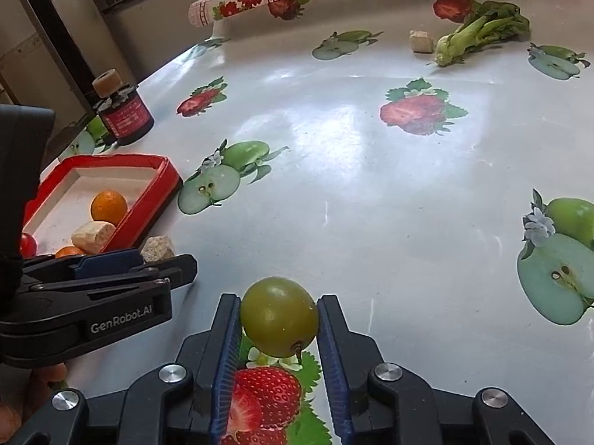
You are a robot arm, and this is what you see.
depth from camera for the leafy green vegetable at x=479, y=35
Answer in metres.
0.309 metres
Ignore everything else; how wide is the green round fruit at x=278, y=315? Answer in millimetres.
26 millimetres
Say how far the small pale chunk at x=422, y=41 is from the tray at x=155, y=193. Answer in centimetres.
31.6 centimetres
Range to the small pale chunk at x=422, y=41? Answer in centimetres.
33.9 centimetres
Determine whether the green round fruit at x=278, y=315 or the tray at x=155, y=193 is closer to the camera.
the green round fruit
